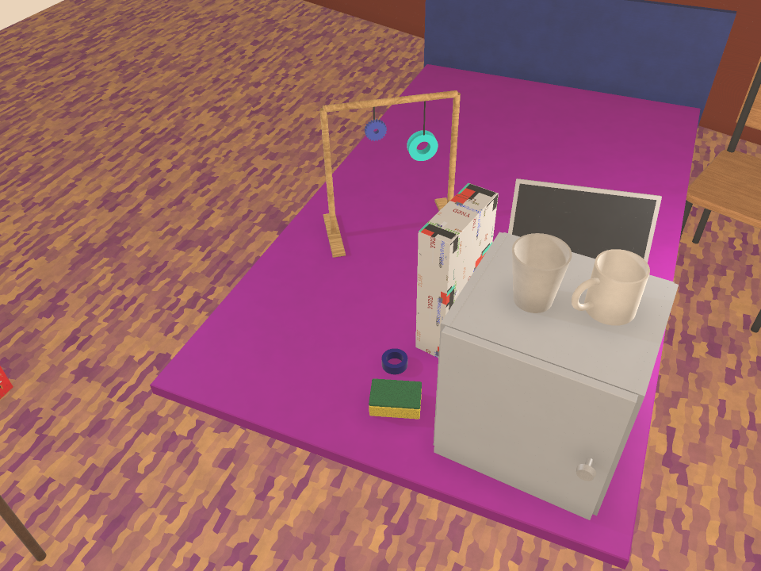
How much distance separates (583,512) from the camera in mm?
1040

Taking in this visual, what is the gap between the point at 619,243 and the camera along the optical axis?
1428 millimetres

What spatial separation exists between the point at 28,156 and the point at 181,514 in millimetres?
2448

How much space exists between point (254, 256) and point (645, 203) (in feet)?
6.16

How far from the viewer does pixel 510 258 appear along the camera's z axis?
1.05 m

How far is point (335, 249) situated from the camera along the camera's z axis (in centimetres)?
153.7

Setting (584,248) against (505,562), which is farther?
(505,562)

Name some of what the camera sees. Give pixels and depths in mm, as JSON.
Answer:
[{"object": "box", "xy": [450, 258], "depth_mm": 1125}]

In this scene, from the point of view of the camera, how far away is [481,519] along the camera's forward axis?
197.9 cm

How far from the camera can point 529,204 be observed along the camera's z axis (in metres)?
1.45

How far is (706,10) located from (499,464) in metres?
1.50

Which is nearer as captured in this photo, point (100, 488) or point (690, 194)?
point (100, 488)

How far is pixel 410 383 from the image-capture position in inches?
47.67

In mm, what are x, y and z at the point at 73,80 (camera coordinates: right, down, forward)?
(-1966, -1311, 4235)

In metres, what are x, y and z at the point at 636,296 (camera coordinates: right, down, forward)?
(0.350, 0.016, 0.906)

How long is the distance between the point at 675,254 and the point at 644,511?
893 mm

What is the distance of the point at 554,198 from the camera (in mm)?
1433

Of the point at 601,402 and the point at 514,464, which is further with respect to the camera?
the point at 514,464
